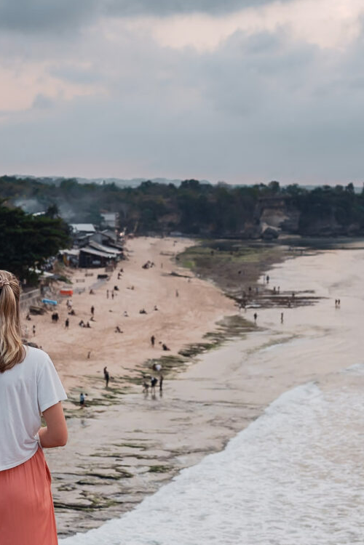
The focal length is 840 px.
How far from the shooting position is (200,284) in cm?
6401

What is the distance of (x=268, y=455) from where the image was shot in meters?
20.0

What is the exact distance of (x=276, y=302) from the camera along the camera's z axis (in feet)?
176

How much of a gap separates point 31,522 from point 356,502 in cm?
1333

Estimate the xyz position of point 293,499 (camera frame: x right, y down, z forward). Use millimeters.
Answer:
(2211, 4537, 16596)

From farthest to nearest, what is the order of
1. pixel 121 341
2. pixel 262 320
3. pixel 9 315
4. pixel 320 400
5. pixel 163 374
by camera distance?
pixel 262 320 > pixel 121 341 > pixel 163 374 > pixel 320 400 > pixel 9 315

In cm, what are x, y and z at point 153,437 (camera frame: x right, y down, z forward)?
(-78, 449, 2246)

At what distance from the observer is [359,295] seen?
56523mm

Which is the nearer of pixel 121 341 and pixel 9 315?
pixel 9 315

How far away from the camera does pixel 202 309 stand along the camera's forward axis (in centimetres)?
5050

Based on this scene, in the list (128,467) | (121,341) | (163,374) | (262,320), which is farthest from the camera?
(262,320)

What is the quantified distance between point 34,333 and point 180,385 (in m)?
11.0

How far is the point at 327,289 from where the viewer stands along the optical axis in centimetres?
6036

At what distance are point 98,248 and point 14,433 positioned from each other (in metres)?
73.6

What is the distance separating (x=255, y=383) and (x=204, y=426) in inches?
246

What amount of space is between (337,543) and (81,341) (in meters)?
24.4

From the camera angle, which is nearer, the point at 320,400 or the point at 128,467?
the point at 128,467

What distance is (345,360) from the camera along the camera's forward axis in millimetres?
33342

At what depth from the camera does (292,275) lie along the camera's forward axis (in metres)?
71.4

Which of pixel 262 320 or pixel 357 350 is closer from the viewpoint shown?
pixel 357 350

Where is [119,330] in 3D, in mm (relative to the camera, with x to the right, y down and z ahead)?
(-3065, 2900, 41083)

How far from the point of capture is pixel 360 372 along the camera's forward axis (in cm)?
3036

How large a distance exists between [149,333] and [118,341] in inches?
114
